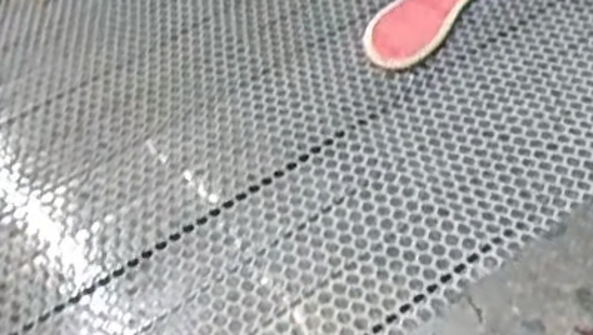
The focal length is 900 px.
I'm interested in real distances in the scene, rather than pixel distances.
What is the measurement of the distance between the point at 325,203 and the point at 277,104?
0.147 meters

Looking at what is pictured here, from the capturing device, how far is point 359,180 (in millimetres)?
818

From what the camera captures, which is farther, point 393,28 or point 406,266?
point 393,28

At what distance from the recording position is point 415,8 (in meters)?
0.978

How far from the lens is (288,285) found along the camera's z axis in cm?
75.4

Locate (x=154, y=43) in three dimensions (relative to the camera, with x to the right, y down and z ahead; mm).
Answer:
(-158, -139, 1000)

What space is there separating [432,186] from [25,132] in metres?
0.430

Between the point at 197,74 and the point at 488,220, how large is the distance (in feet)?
1.181

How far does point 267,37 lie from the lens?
3.224 ft

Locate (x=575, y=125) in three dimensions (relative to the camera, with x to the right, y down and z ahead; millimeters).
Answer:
(261, -39, 831)

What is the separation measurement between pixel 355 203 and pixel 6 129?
0.388 m

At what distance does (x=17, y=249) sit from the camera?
2.700ft

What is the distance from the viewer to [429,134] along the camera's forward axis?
2.777 ft

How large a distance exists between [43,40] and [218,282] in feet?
1.385

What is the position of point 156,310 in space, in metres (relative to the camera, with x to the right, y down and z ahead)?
(-0.118, 0.120, 0.768)

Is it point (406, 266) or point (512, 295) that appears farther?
point (406, 266)

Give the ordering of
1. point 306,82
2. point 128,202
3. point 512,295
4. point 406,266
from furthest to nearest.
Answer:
point 306,82
point 128,202
point 406,266
point 512,295

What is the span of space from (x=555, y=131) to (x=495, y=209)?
0.113 metres

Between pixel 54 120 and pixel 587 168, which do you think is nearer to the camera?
pixel 587 168

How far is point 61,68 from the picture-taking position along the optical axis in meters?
0.992

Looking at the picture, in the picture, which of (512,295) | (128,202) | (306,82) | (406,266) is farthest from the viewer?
(306,82)

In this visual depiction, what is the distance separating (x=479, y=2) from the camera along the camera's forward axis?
970mm

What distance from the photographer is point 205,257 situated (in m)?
0.791
